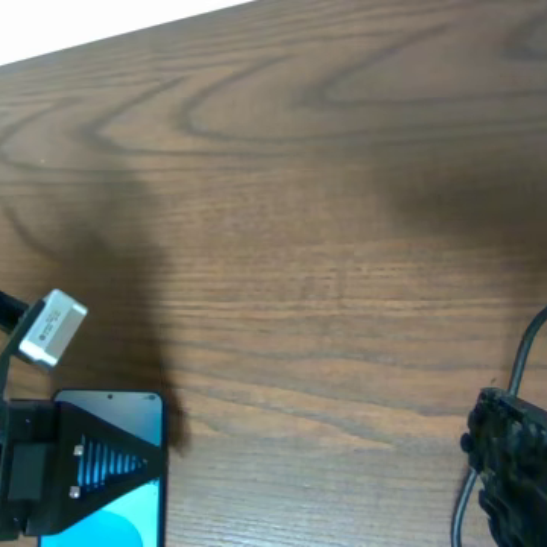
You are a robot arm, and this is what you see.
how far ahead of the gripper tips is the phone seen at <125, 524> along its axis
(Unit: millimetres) 149 mm
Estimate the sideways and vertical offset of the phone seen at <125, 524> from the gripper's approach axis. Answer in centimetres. left: 5.2 cm; down: 21.1 cm
